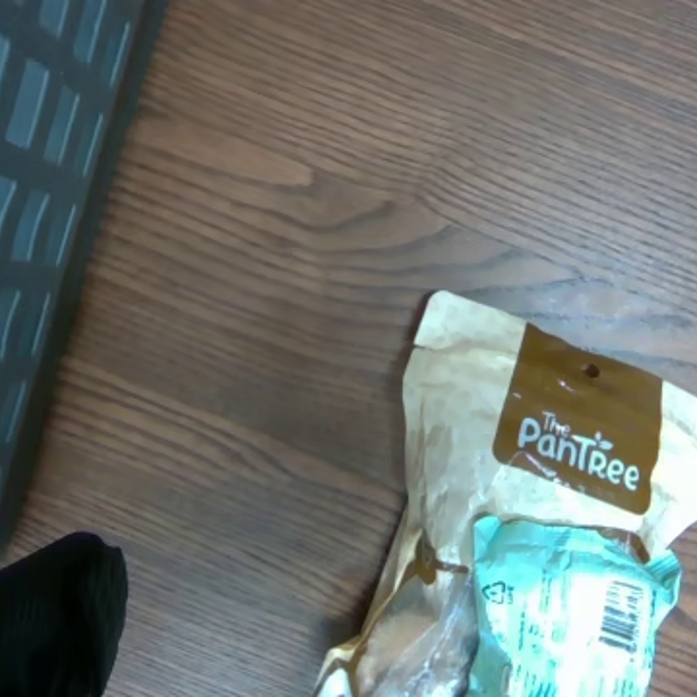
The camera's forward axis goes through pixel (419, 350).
What are the components, in cm, of the vector that starts at the fingertips and ends at the barcode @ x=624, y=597? Use camera axes x right, y down, z forward.
(7.9, 6.0, 14.1)
Locate the green packet relative to the gripper fingertips. Express the answer as x, y, z in cm on the camera axes x right, y down, z forward.
(5.9, 6.1, 13.9)
